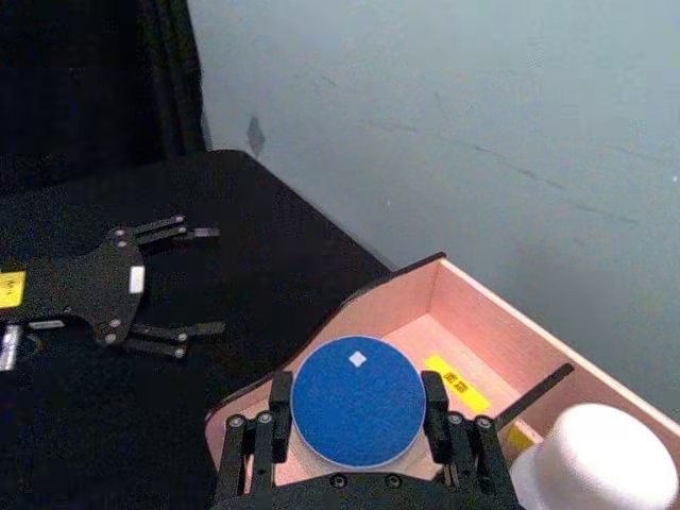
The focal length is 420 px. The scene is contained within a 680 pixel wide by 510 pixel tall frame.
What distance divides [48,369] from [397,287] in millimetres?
331

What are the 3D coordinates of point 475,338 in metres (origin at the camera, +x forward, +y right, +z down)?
(0.294, 0.097, 0.059)

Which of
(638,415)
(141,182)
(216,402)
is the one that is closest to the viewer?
(638,415)

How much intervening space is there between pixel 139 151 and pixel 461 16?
0.73 meters

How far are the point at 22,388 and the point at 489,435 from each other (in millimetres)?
403

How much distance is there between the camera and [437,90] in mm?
365

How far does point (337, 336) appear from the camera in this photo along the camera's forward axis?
0.28 meters

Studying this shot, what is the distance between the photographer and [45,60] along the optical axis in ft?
2.26

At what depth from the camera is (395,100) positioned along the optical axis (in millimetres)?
411

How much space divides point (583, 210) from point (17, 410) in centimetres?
47.4

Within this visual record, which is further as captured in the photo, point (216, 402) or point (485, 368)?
point (216, 402)

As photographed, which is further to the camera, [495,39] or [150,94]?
[150,94]

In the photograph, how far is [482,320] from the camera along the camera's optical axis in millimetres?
282

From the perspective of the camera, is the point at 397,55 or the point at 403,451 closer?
the point at 403,451

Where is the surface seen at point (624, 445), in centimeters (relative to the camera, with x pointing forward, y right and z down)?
(13.2, 9.1, 6.1)

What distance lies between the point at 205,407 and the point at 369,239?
0.28m

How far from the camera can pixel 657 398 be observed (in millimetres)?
300

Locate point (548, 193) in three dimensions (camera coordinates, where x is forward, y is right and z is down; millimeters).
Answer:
(313, 159, -46)

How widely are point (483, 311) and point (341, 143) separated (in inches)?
12.15

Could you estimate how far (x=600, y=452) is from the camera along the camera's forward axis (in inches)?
5.14

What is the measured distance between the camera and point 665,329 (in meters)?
0.28

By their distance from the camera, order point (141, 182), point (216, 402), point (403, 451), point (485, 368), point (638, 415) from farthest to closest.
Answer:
point (141, 182) → point (216, 402) → point (485, 368) → point (638, 415) → point (403, 451)

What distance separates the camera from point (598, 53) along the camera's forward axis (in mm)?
253
